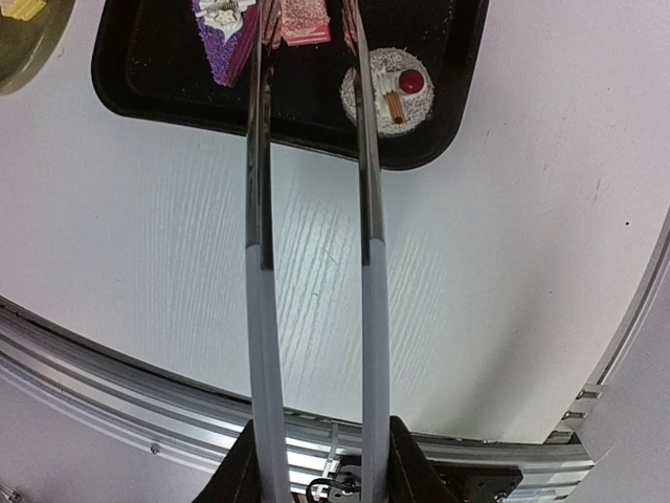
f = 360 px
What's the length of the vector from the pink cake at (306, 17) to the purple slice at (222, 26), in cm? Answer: About 4.7 cm, straight-line.
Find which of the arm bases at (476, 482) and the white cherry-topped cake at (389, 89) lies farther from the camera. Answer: The arm bases is farther.
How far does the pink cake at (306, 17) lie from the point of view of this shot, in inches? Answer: Depth: 6.5 in.
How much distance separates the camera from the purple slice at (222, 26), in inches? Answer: 6.6 in.
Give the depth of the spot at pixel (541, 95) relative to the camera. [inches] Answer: I'd say 7.8 in.
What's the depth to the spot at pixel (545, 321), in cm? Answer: It's 25.0 cm away.
